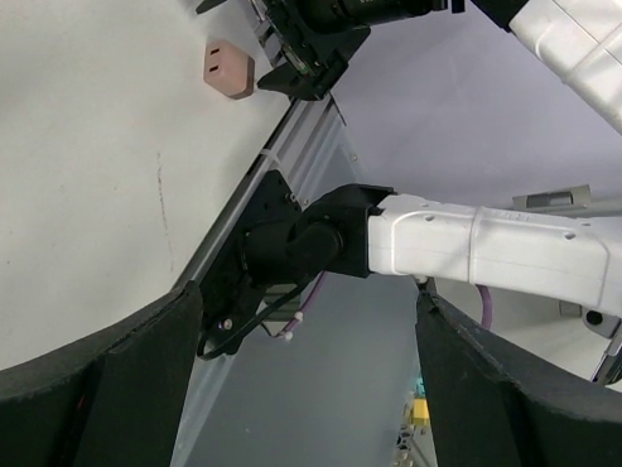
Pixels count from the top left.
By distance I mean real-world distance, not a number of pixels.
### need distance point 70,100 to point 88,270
It's about 0.121 m.

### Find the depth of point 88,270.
0.354 m or so.

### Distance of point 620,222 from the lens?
About 0.343 m.

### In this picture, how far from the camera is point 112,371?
Maybe 0.089 m.

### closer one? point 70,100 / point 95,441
The nearer one is point 95,441.

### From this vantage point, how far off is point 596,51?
0.286 m from the camera.

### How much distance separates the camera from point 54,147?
I'd estimate 0.341 m.

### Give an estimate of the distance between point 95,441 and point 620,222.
Close to 0.368 m.

